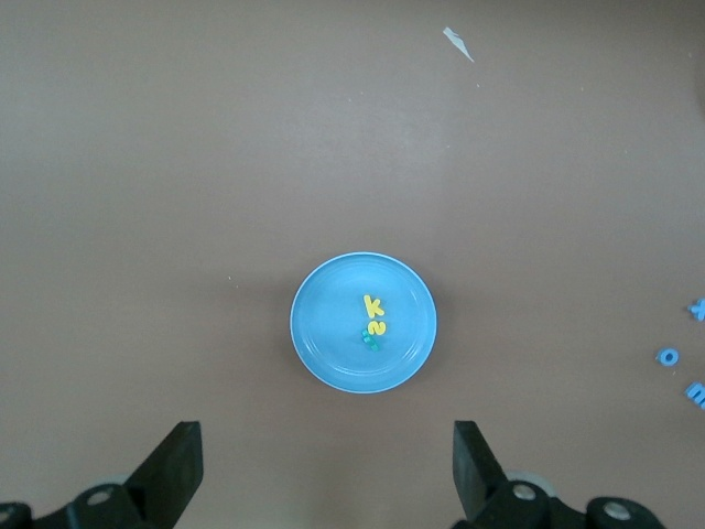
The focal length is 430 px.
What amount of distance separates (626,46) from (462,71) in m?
0.21

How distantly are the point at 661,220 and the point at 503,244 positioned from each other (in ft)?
0.70

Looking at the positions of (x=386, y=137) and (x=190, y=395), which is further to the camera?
(x=190, y=395)

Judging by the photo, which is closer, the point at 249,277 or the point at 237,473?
the point at 249,277

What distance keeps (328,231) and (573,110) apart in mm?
355

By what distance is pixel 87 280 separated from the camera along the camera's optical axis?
598mm

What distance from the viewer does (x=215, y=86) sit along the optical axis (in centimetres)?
55.1

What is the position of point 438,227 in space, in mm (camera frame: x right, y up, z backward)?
(112, 56, -577)

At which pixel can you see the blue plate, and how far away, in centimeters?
[331, 358], 60.2 centimeters

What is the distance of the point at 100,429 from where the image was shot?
636mm

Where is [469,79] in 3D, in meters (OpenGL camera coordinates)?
(0.146, 0.243, -0.545)

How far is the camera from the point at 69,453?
644mm

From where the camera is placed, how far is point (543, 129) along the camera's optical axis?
21.78 inches

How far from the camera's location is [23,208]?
0.58 metres

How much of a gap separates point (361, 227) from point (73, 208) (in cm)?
39.7

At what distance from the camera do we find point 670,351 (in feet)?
1.96

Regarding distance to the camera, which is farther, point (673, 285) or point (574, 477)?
point (574, 477)

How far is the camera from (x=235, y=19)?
1.761 feet
